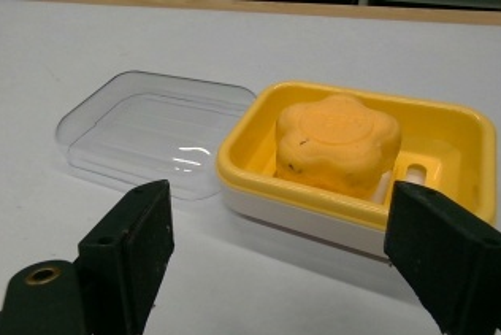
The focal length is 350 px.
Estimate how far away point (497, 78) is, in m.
0.264
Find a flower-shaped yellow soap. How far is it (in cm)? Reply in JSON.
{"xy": [338, 137], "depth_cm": 16.3}
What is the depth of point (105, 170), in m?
0.234
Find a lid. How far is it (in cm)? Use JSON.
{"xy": [141, 135], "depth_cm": 25.6}
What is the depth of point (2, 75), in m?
0.348
